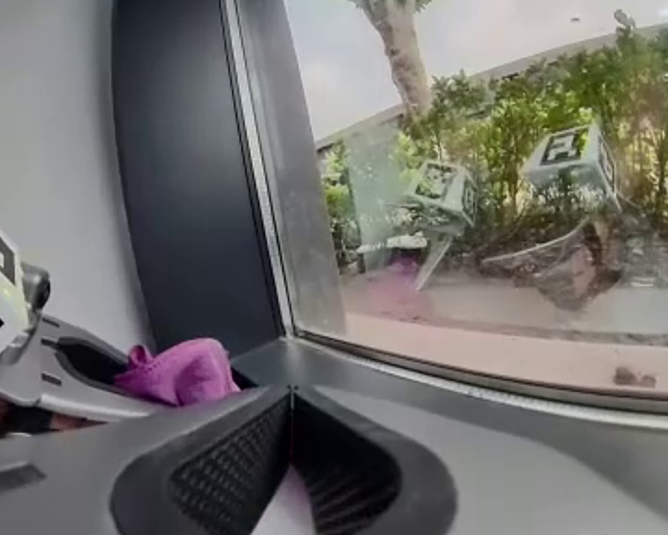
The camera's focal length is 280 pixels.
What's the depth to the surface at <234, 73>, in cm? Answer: 24 cm
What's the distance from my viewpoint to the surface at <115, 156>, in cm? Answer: 20 cm
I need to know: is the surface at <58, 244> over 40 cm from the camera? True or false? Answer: false
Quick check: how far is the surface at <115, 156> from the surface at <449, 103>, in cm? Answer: 28 cm
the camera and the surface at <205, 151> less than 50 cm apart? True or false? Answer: true
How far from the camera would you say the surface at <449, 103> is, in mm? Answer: 155 mm
